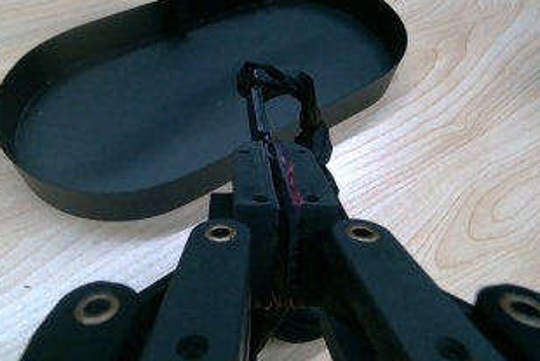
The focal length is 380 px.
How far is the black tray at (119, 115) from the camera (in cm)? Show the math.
Physical size ≈ 29.8 cm
Edges: (14, 162), (392, 10)
Size in the image = sqrt((392 - 14)^2 + (162 - 10)^2) = 407 px
Depth = focal length * physical size / size in the image = 380 * 29.8 / 407 = 27.8 cm
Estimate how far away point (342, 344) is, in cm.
6.7
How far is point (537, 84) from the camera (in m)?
0.30
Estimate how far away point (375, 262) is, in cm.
6.4
